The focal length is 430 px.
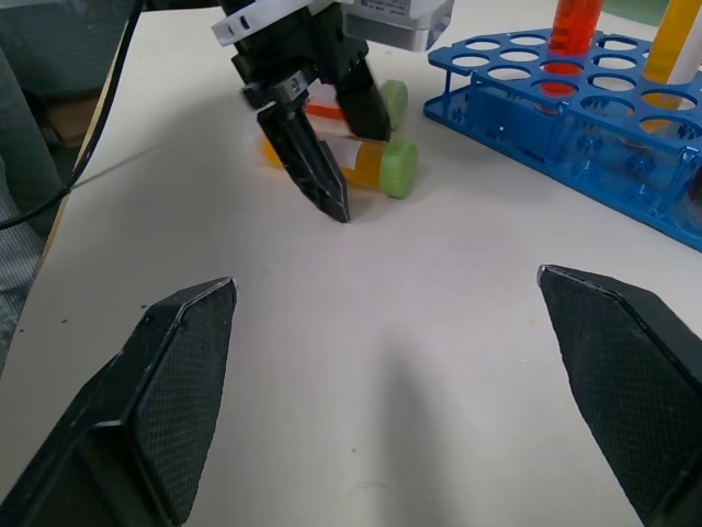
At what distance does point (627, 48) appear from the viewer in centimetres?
31.5

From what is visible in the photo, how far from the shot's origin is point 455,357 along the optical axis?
6.66 inches

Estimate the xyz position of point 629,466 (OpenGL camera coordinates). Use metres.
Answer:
(0.047, -0.033, -0.070)

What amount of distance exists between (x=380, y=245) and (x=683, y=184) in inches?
6.33

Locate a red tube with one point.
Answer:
(328, 111)

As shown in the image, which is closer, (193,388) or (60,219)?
(193,388)

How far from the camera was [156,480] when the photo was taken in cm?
6.3

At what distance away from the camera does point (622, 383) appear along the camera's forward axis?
2.83 inches

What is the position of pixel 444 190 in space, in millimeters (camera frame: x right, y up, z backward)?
(61, 44, -258)

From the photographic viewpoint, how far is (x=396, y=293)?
0.197m

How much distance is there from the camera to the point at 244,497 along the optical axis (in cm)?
13.4

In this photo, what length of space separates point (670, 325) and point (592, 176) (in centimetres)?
22.5

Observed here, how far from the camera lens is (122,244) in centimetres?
23.5

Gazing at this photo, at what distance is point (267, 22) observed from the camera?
189 mm

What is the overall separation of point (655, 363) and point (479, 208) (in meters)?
0.187

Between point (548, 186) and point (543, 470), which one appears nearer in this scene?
point (543, 470)

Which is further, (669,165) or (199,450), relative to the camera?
(669,165)

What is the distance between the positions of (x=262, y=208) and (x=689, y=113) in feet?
0.776
